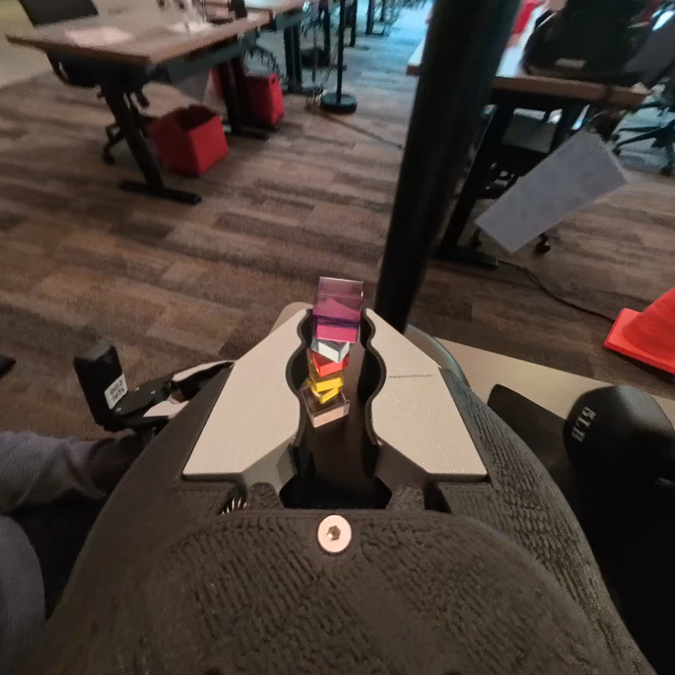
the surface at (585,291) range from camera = 147 cm
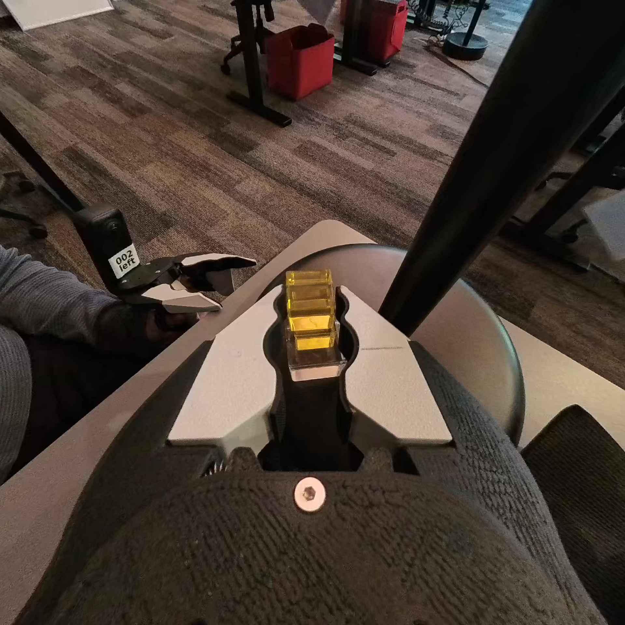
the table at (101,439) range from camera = 21 cm
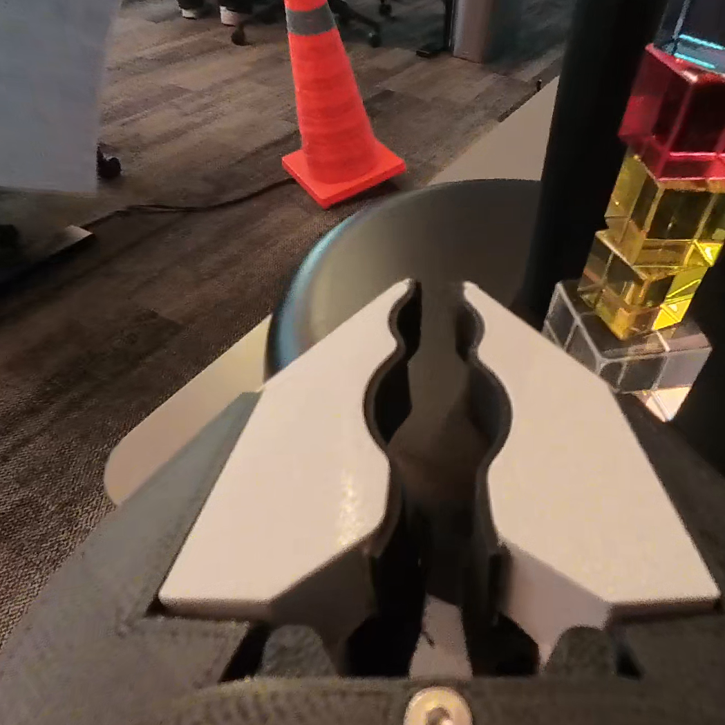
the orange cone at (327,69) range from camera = 146 cm
